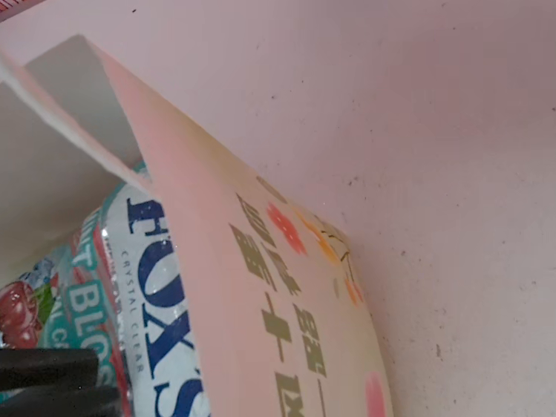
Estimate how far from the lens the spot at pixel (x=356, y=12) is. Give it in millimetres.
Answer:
418 millimetres.
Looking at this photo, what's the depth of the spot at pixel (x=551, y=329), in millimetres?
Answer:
304 millimetres.
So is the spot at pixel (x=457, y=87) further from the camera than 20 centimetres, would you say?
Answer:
Yes.
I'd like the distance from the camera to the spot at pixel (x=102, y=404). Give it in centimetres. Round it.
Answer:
14 centimetres.
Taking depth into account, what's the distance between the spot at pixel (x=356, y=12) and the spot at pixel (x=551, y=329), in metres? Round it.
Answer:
0.26 metres.
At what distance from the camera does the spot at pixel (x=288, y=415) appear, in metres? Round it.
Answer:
0.13 metres.
